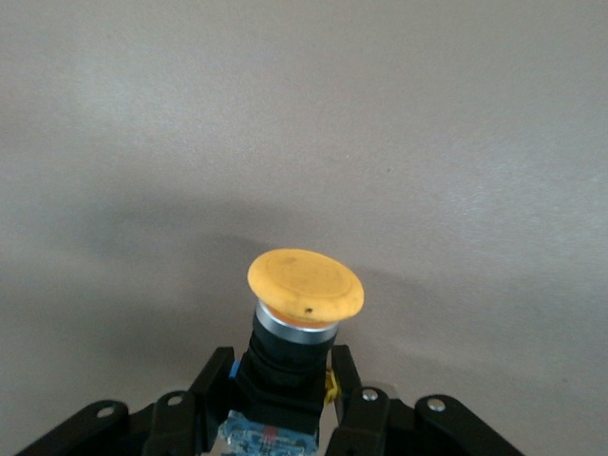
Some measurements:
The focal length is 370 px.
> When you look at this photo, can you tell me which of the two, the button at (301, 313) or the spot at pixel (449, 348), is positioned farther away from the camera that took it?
the spot at pixel (449, 348)
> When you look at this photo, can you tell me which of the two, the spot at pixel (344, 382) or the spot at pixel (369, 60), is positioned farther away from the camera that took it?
the spot at pixel (369, 60)
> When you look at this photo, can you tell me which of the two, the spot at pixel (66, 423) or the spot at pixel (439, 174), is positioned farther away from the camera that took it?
the spot at pixel (439, 174)
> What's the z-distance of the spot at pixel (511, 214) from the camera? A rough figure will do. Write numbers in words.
eighteen centimetres
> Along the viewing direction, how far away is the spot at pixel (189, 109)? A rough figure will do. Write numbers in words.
twenty centimetres
